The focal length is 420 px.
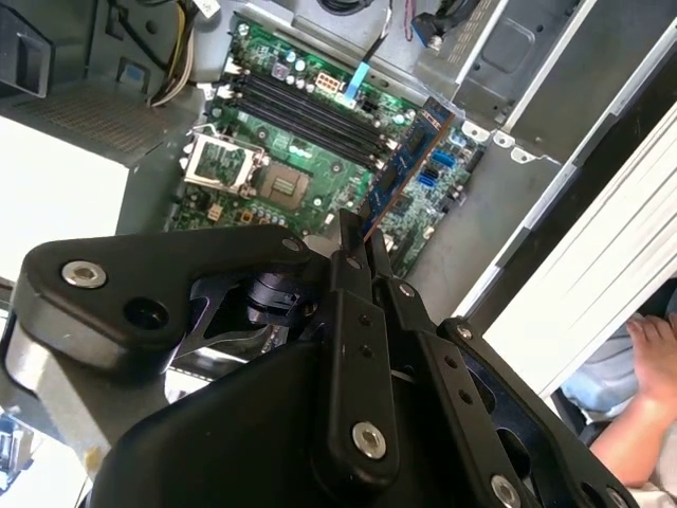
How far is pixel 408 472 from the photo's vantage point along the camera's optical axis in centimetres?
6.8

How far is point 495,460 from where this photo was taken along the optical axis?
0.227 feet

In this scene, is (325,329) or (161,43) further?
(161,43)

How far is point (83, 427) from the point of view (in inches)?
2.48

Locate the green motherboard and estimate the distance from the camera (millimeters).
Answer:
[287, 159], 392 millimeters

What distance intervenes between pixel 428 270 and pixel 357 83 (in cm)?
18.7

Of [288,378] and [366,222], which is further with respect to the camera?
[366,222]

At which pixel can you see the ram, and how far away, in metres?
(407, 159), 0.148 metres

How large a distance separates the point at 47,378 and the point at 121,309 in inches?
0.65

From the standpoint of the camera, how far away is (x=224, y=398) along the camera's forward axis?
67mm

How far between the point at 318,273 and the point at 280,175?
0.29 meters

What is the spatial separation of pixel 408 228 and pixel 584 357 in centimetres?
32.4

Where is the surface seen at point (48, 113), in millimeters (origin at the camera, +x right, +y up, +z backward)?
(-181, 87, -259)

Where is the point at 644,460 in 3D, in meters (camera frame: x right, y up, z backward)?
(0.538, -0.364, -0.726)

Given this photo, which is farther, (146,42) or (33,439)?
(33,439)

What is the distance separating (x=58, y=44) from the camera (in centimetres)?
29.7

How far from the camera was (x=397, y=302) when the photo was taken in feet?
0.38

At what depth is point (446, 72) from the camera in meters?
0.27

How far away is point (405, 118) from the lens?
1.222 ft
